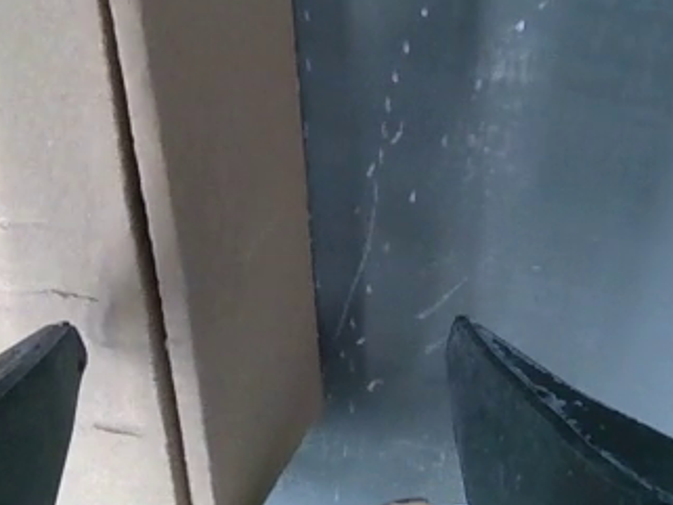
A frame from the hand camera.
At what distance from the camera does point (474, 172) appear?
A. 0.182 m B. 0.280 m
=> A
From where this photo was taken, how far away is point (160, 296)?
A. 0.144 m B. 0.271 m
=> A
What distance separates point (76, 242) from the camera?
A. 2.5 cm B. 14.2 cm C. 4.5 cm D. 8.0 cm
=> B
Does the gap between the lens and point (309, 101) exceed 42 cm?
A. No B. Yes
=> A
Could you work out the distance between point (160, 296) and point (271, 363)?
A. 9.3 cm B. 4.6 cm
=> B
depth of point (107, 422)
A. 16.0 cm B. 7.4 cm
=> A
